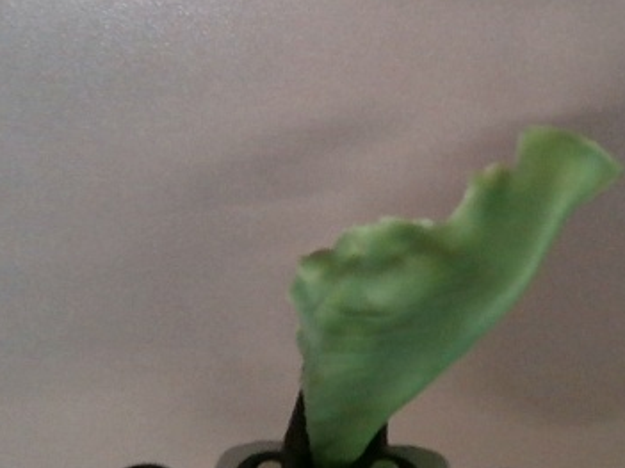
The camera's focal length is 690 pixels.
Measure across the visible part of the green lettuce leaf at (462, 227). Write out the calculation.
Actual size ≈ 7.9 cm
Edges: (300, 387), (560, 132)
Apparent size = sqrt((560 - 300)^2 + (387 - 132)^2) = 364 px
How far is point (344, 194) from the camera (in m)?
0.23
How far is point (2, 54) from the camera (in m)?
0.23
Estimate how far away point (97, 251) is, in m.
0.25
